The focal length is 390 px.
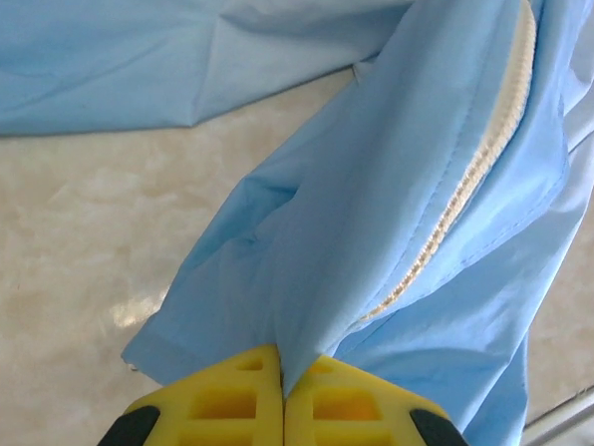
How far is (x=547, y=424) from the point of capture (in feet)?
1.124

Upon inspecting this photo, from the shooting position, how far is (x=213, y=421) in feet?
0.198

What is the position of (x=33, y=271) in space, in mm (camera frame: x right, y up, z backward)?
(-199, -37, -286)

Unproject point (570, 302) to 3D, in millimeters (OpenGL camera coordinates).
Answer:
(245, -72, -358)

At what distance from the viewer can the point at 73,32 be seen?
294 mm

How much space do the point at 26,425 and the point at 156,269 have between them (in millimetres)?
145

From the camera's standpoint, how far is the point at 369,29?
0.336 metres

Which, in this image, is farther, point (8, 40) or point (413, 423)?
point (8, 40)

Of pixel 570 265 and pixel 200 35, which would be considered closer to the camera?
pixel 200 35

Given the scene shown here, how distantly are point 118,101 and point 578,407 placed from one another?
46.7cm

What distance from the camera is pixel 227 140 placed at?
320 mm

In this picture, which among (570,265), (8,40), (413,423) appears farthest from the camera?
(570,265)

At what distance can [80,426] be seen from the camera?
0.923 ft

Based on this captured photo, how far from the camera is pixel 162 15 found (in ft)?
1.003

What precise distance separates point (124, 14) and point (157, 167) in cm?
12.2

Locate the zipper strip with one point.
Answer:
[477,172]

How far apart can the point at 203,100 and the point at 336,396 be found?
28.9 cm

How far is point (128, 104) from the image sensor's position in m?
0.304
